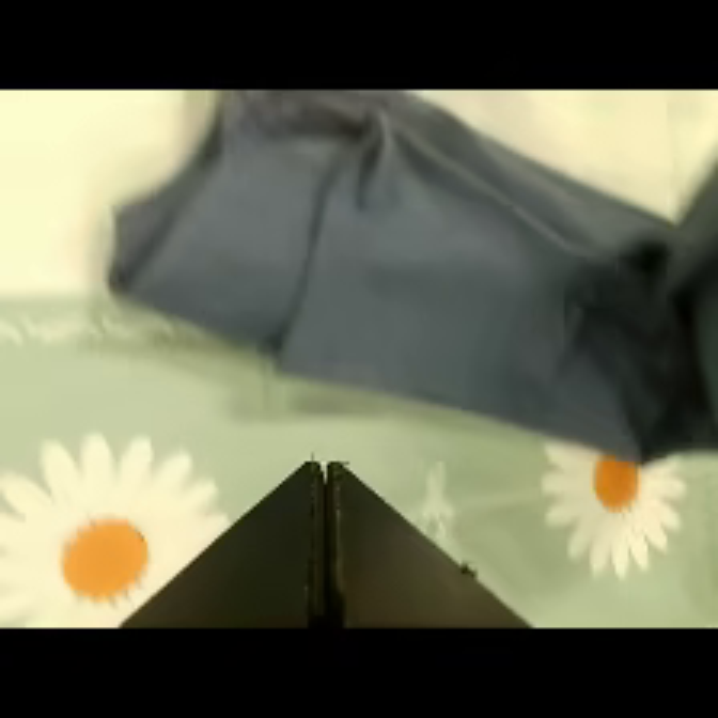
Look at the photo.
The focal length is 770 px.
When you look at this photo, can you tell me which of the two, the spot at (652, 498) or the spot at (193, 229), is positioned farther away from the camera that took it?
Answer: For the spot at (652, 498) versus the spot at (193, 229), the deeper object is the spot at (652, 498).
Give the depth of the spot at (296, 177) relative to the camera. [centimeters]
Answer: The spot at (296, 177) is at a depth of 41.4 cm.
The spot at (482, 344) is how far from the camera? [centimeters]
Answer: From where the picture was taken, the spot at (482, 344) is about 45.0 cm away.
